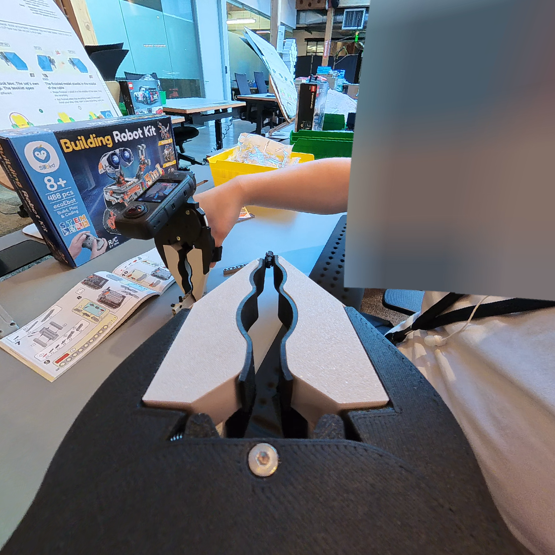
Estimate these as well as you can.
[request] Depth of the spot at pixel (x=124, y=24) from the viewer? Use a full sentence.
[reply] Measured from the camera, the spot at pixel (x=124, y=24) is 3986mm away.
[request] Estimate the camera's range to the spot at pixel (x=18, y=280). Use a full sentence.
[reply] The depth of the spot at pixel (x=18, y=280) is 445mm.
[request] What's the range from the camera to the spot at pixel (x=254, y=181)? Use a full sentence.
[reply] The photo places the spot at pixel (x=254, y=181) at a depth of 394mm.
[request] Next: depth of the spot at pixel (x=466, y=337) minus depth of the spot at pixel (x=50, y=550). Use a full sentence.
[reply] From the viewpoint, the spot at pixel (x=466, y=337) is farther than the spot at pixel (x=50, y=550) by approximately 265mm.
[request] Is distance camera to the spot at pixel (x=8, y=417) smaller than 580mm?
[reply] Yep.
